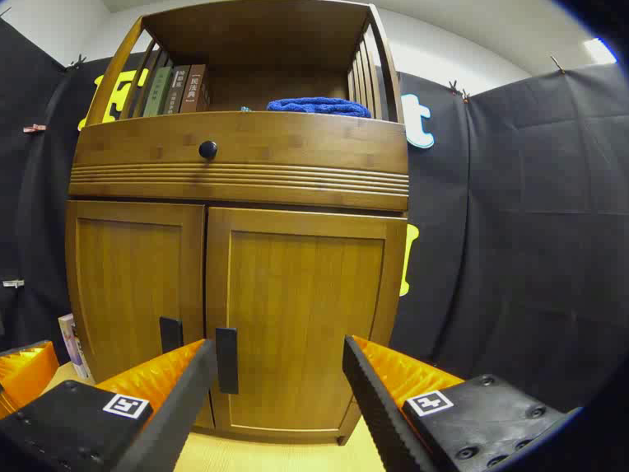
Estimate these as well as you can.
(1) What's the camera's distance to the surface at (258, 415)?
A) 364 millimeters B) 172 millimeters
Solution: A)
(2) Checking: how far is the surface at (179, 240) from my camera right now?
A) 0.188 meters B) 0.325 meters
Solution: B)
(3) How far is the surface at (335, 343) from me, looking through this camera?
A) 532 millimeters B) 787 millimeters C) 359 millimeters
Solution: C)
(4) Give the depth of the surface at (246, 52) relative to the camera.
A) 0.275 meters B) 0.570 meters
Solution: B)
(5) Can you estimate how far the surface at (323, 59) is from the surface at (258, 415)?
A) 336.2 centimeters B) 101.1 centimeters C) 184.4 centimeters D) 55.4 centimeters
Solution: B)
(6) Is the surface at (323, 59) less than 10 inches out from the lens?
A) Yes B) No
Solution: B)
